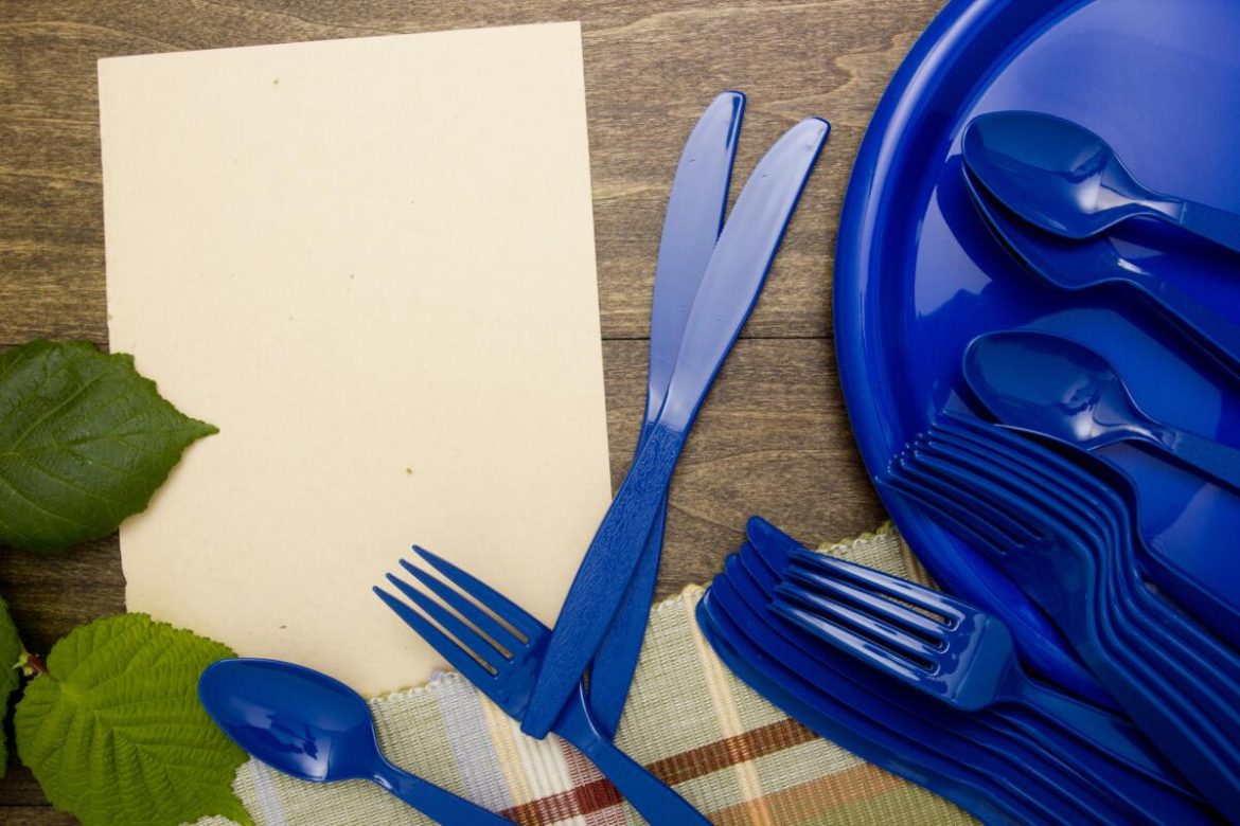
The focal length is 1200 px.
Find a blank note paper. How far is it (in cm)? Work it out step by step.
Position in the image: (357, 330)
Edges: (357, 687), (362, 38)
Apparent span = √((362 − 357)² + (687 − 38)²) = 649 px
Real span ≈ 19.2 cm
Distance = focal length × real span ÷ apparent span = 1200 × 19.2 ÷ 649 = 35.5 cm
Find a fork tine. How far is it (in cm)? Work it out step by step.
Position in the image: (884, 589)
Edges: (793, 558), (958, 621)
Apparent span = √((958 − 793)² + (621 − 558)²) = 177 px
Real span ≈ 4.6 cm
Distance = focal length × real span ÷ apparent span = 1200 × 4.6 ÷ 177 = 31.2 cm
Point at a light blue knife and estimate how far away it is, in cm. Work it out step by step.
Position in the image: (663, 349)
Edges: (609, 736), (719, 96)
Apparent span = √((719 − 609)² + (736 − 96)²) = 649 px
Real span ≈ 18.5 cm
Distance = focal length × real span ÷ apparent span = 1200 × 18.5 ÷ 649 = 34.2 cm
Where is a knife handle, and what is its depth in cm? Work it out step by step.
Position in the image: (603, 578)
Edges: (531, 735), (670, 428)
Apparent span = √((670 − 531)² + (735 − 428)²) = 337 px
Real span ≈ 9.5 cm
Distance = focal length × real span ÷ apparent span = 1200 × 9.5 ÷ 337 = 33.8 cm
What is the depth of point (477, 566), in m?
0.349
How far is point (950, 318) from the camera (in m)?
0.331
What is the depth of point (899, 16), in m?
0.347
